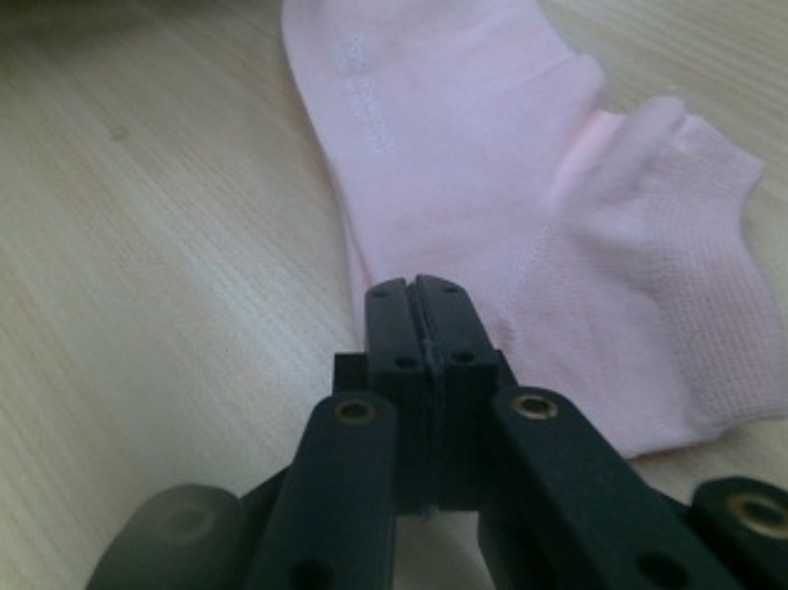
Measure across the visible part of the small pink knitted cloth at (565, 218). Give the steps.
Actual span: about 14.2 cm
Opposite edges: (292, 66), (783, 340)
Apparent span = sqrt((783 - 292)^2 + (340 - 66)^2) = 562 px
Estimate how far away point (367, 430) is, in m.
0.065
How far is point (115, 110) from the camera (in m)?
0.163
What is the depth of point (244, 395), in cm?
11.3
